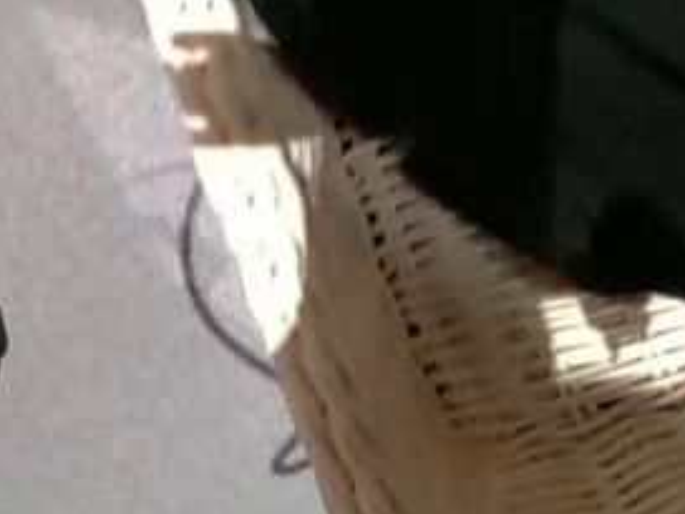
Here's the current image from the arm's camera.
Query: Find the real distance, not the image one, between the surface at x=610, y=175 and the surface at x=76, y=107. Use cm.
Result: 41.5 centimetres.
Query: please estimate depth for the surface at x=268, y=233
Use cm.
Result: 18.4 centimetres.
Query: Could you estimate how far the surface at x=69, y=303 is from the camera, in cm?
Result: 58.5 centimetres.
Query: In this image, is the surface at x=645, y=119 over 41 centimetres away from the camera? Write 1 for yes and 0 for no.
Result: 0
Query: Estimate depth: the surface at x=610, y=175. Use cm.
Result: 23.5 centimetres.
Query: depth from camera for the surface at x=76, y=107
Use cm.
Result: 57.9 centimetres.
